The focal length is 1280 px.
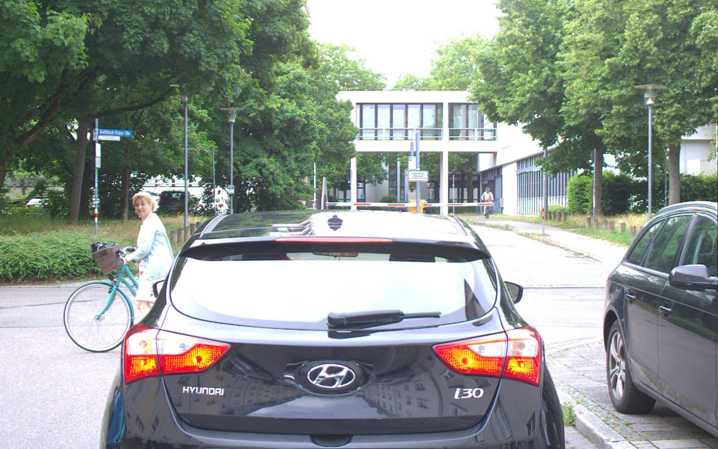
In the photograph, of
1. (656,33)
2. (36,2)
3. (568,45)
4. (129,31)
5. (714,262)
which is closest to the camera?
(714,262)

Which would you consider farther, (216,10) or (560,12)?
(560,12)

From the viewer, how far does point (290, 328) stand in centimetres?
500

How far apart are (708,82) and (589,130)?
30.8ft

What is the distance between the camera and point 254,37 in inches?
1198

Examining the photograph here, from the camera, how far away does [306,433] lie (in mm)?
4367

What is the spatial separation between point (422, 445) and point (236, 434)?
641 mm

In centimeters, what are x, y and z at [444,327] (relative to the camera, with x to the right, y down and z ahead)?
(34, 41, 491)

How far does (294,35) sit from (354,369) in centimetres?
3131

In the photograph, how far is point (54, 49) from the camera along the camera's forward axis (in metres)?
26.8

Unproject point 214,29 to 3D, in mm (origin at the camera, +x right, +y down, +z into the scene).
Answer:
(-3330, -4434, 30030)

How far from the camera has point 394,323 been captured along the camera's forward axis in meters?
5.04

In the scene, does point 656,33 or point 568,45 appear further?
point 568,45

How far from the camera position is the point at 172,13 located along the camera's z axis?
2832cm

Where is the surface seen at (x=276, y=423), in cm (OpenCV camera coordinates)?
(-28, 70, 441)

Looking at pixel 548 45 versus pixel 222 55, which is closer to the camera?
pixel 222 55

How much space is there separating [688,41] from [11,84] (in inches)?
885

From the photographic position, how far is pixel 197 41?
29610mm

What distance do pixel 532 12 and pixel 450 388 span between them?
45442 mm

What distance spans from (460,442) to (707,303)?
9.79 feet

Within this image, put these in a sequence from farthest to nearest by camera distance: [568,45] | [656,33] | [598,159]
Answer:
[598,159], [568,45], [656,33]

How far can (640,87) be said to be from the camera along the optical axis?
138 ft

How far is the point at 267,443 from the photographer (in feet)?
14.4
